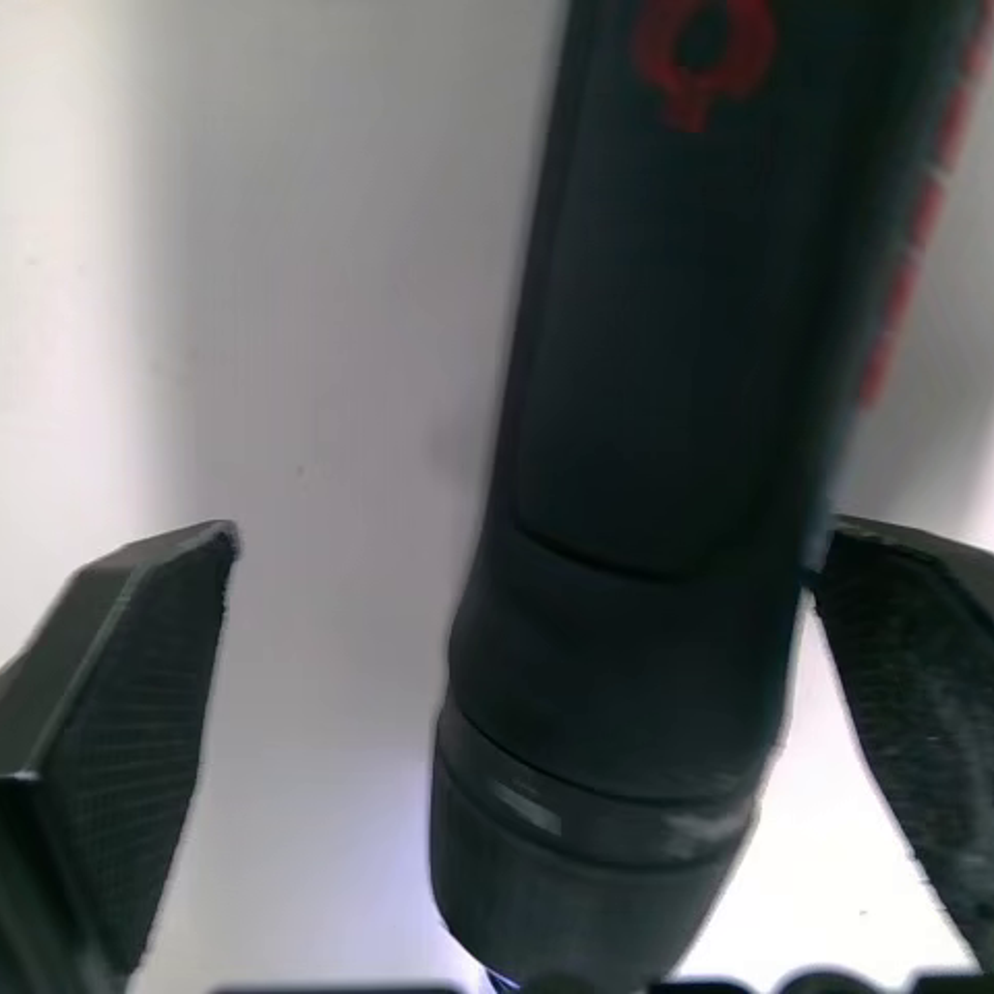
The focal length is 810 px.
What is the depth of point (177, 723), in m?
0.082
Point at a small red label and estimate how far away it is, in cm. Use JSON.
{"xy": [690, 88], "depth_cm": 7.2}
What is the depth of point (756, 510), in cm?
8.3
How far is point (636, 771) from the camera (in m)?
0.091
